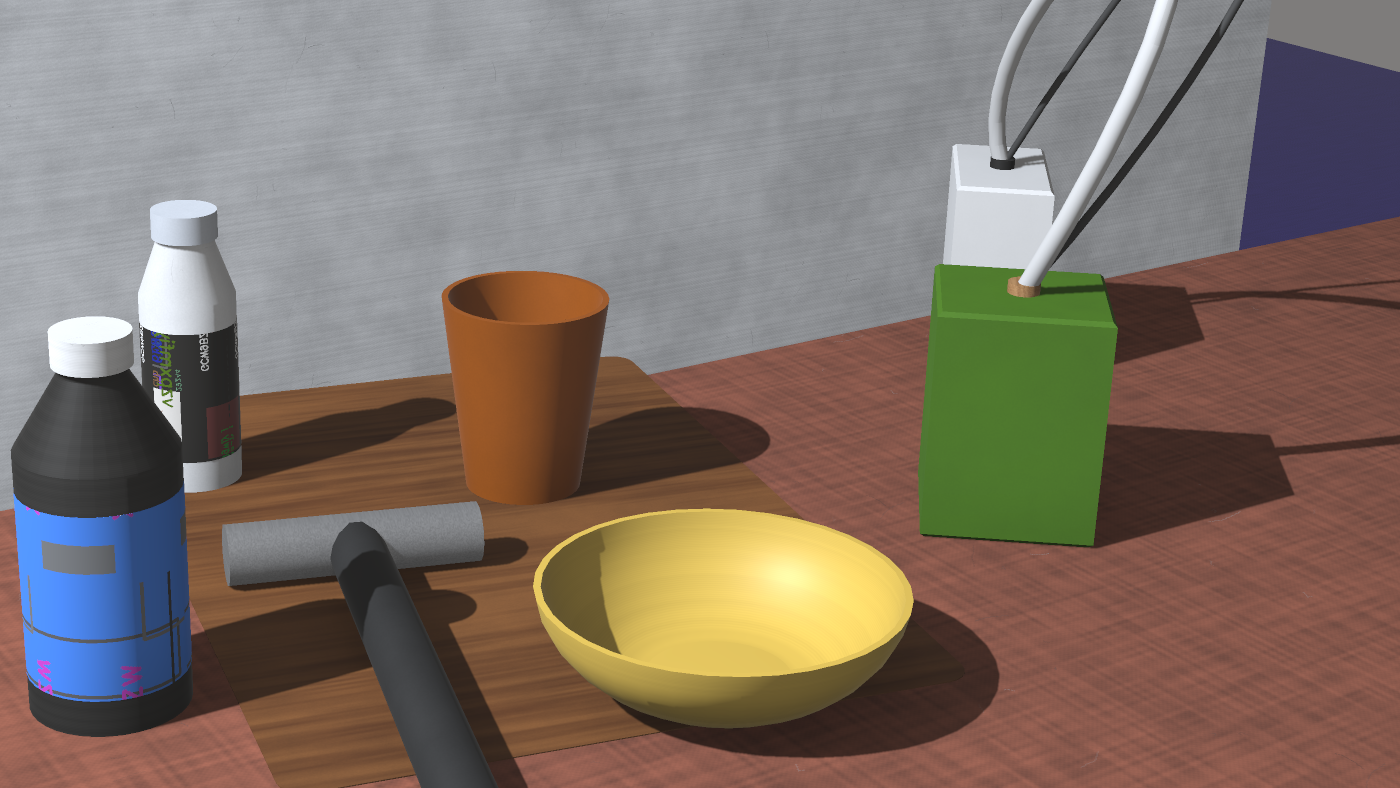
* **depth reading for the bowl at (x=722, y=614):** 38 in
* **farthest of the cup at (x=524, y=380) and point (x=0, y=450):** point (x=0, y=450)
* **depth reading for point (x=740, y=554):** 38 in
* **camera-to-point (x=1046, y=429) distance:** 41 in
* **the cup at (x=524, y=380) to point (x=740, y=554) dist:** 6 in
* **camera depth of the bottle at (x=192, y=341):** 41 in
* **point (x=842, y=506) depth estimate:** 43 in
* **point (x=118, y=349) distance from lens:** 33 in
